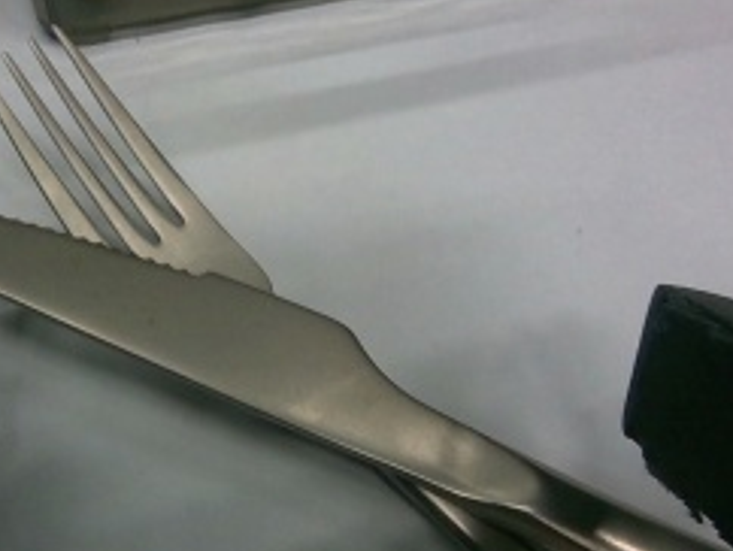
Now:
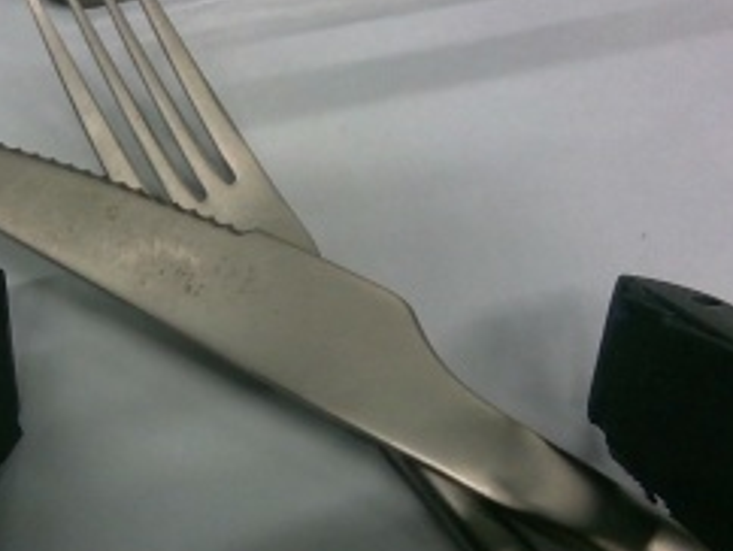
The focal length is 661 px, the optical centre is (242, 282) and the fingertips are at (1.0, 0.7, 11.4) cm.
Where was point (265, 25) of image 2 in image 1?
[242, 59]
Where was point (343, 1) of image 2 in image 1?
[311, 38]
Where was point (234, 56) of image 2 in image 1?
[218, 84]
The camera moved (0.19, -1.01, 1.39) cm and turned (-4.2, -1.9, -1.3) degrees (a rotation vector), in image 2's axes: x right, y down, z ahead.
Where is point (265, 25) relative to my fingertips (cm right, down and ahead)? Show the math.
Match in image 1: (242, 59)
Lens distortion: small
With the camera's turn undone = (242, 59) rotated by (4.2, 1.9, 1.3) degrees = (270, 4)
Parallax in y = 4 - 25 = -21 px
Pixels from centre = 4 - 282 = -278 px
Depth = (focal length * move down - pixels from centre * move ahead) / parallax = (661 * (-1.01) - (-278) * 1.39) / (-21) = (-667.61 - (-386.42)) / (-21) = -281.19 / (-21) = 13.4 cm
Right of the camera = (x - centre x) * depth / focal length = (265 - 242) * 13.4 / 661 = 0.5 cm
Down from the camera = (y - centre y) * depth / focal length = (25 - 282) * 13.4 / 661 = -5.2 cm
Offset = (right, down, depth) - fingertips = (0.5, -5.2, 13.4) - (1.0, 0.7, 11.4) = (-0.5, -5.9, 2.0) cm
Would closing now pinch that exact spot? no
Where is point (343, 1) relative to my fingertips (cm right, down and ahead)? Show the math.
Match in image 1: (311, 38)
Lens distortion: small
With the camera's turn undone = (311, 38) rotated by (4.2, 1.9, 1.3) degrees = (342, -18)
Parallax in y = -18 - 1 = -19 px
Pixels from centre = -18 - 282 = -300 px
Depth = (focal length * move down - pixels from centre * move ahead) / parallax = (661 * (-1.01) - (-300) * 1.39) / (-19) = (-667.61 - (-417)) / (-19) = -250.61 / (-19) = 13.2 cm
Right of the camera = (x - centre x) * depth / focal length = (343 - 242) * 13.2 / 661 = 2.0 cm
Down from the camera = (y - centre y) * depth / focal length = (1 - 282) * 13.2 / 661 = -5.6 cm
Offset = (right, down, depth) - fingertips = (2.0, -5.6, 13.2) - (1.0, 0.7, 11.4) = (1.0, -6.3, 1.8) cm
Would closing now pinch that exact spot? no
